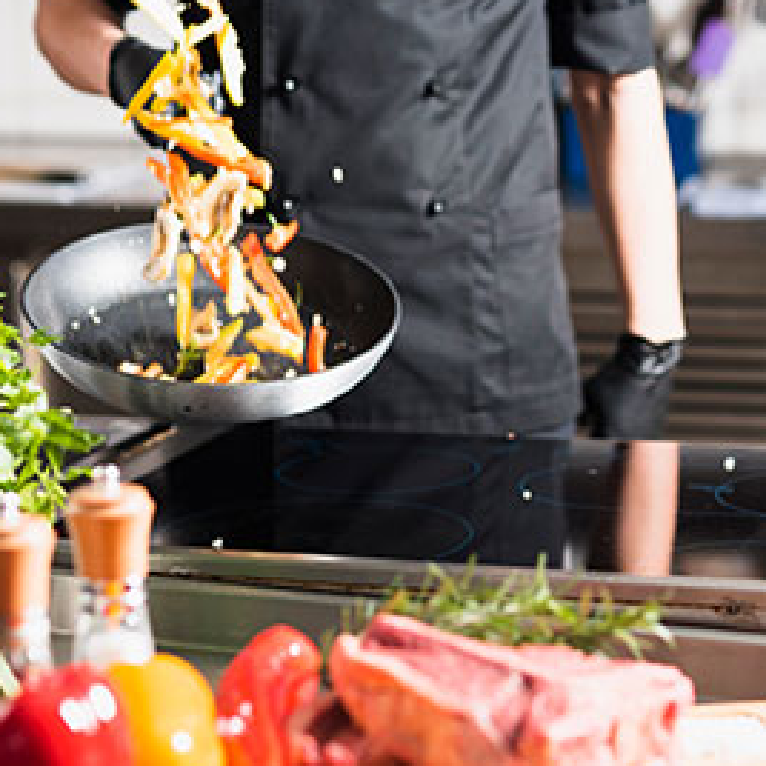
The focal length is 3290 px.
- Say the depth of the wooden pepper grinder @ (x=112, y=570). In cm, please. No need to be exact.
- The camera is 182 centimeters from the wooden pepper grinder @ (x=112, y=570).
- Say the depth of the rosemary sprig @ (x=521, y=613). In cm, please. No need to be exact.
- The camera is 189 centimeters from the rosemary sprig @ (x=521, y=613).
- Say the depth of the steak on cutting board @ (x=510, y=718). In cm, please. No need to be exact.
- The camera is 177 centimeters from the steak on cutting board @ (x=510, y=718).
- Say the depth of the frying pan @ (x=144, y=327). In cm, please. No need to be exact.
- The camera is 248 centimeters from the frying pan @ (x=144, y=327).
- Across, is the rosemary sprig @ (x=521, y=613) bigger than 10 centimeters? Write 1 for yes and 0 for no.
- 0
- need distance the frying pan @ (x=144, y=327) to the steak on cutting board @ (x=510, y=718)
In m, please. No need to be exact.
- Estimated: 0.80 meters.
